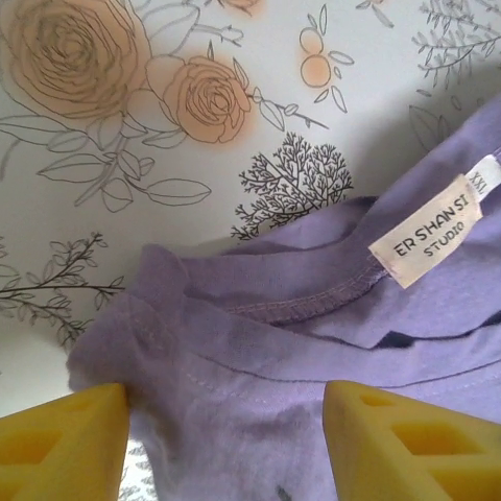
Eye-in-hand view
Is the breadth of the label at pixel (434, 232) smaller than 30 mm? Yep
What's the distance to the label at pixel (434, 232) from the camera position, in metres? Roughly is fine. About 0.12 m
